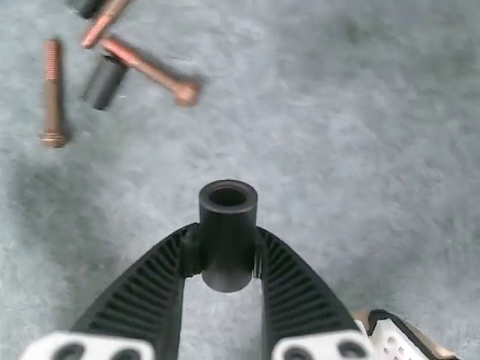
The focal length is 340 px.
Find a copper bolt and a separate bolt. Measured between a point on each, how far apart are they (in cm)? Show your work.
Copper bolt: pixel (52, 136), depth ≈ 24.1 cm
Separate bolt: pixel (109, 18), depth ≈ 22.5 cm
Difference across the image ≈ 9.0 cm
Depth difference = 24.1 - 22.5 = 1.6 cm
Straight-line distance = sqrt(difference across the image^2 + depth difference^2) = sqrt(9.0^2 + 1.6^2) = 9.1 cm
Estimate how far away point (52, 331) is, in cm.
29.6
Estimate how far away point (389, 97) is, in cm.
22.4
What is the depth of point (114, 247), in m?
0.272
